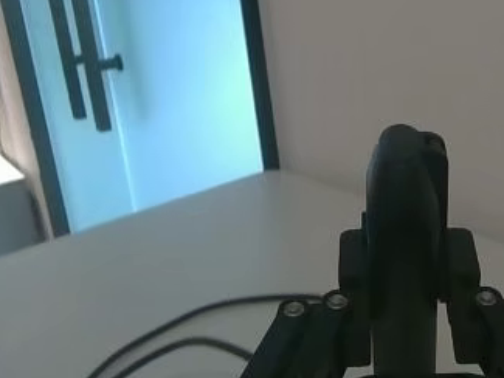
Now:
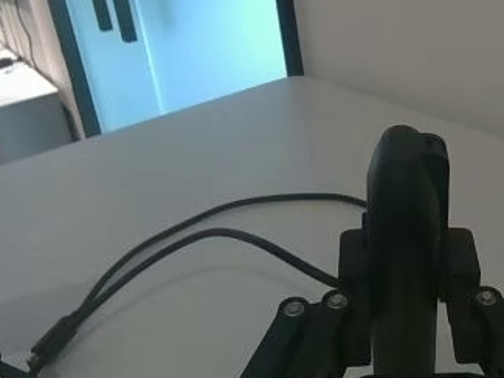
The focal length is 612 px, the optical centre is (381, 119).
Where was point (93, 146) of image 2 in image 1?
[68, 245]
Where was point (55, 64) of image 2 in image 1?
[23, 151]
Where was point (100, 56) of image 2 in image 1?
[71, 146]
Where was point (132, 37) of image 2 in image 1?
[107, 127]
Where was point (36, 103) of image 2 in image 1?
[1, 189]
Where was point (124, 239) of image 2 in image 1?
[100, 346]
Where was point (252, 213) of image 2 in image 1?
[229, 317]
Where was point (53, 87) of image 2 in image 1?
[20, 174]
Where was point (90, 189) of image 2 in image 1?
[65, 292]
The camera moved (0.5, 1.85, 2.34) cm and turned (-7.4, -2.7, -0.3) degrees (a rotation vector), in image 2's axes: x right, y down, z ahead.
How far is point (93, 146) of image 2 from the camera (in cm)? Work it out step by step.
Match in image 1: (68, 245)
Lens distortion: small
With the camera's turn undone = (68, 245) rotated by (7.4, 2.7, 0.3) degrees = (108, 161)
Shift in x = 108 − 93 = 15 px
Pixels from centre = 108 − 381 = -273 px
Depth = (focal length × move right − pixels from centre × move ahead) ÷ shift = (612 × 0.5 − (-273) × 2.34) ÷ 15 = (306 − (-638.82)) ÷ 15 = 944.82 ÷ 15 = 63.0 cm
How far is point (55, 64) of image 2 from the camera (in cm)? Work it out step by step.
Match in image 1: (23, 151)
Lens distortion: small
With the camera's turn undone = (23, 151) rotated by (7.4, 2.7, 0.3) degrees = (60, 70)
Shift in y = 70 − 64 = 6 px, too small to triangulate
Depth ≈ 196.9 cm
